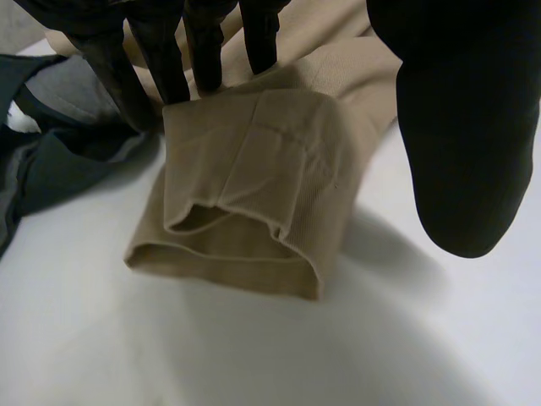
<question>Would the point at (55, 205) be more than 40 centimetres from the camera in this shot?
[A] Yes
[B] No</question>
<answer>B</answer>
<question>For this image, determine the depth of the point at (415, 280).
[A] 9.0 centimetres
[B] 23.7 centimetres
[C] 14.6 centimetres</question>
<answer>C</answer>
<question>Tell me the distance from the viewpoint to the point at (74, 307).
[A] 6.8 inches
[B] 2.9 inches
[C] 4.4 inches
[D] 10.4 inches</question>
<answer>A</answer>
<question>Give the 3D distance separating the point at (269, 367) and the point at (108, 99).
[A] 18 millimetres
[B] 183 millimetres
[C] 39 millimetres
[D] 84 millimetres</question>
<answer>B</answer>
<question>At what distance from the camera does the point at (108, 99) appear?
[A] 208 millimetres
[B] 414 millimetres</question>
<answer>A</answer>
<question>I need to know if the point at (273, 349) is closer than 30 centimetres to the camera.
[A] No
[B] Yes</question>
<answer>B</answer>
